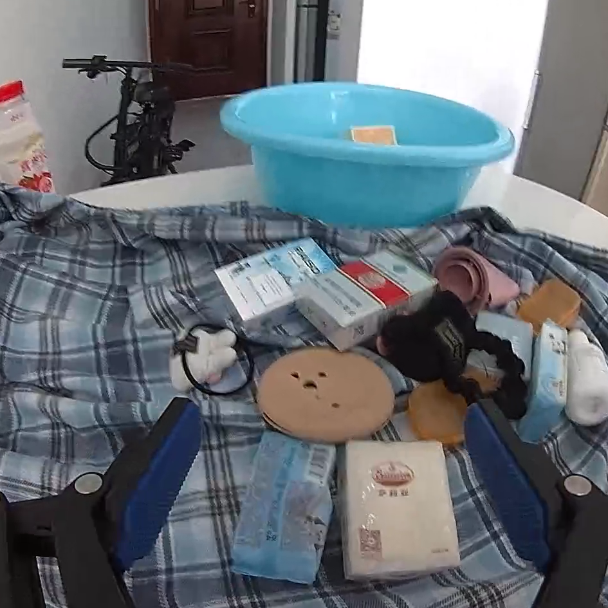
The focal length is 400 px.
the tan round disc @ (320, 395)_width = 8.0cm.
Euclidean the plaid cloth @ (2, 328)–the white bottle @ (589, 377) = 40.4cm.
